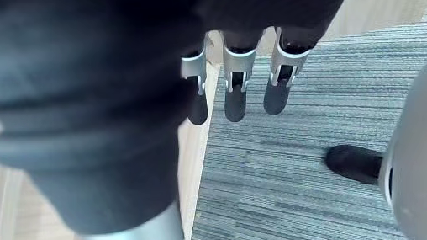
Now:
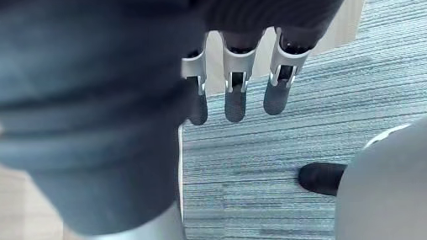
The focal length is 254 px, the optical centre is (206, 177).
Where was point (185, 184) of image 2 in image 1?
[209, 144]
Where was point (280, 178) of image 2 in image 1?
[306, 155]
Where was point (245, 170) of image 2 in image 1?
[272, 141]
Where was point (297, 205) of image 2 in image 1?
[317, 185]
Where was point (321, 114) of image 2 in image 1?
[365, 96]
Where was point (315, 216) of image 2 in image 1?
[334, 198]
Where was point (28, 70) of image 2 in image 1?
on the gripper
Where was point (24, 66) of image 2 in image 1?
on the gripper
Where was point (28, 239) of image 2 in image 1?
hidden
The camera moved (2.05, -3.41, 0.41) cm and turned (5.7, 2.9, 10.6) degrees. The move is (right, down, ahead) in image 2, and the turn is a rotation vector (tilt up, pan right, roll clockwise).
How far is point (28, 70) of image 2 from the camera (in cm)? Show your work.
In image 1: it moves with the camera, so can't triangulate
Depth by eye ≈ 3.4 cm
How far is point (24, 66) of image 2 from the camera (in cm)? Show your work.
In image 1: it moves with the camera, so can't triangulate
Depth by eye ≈ 3.4 cm
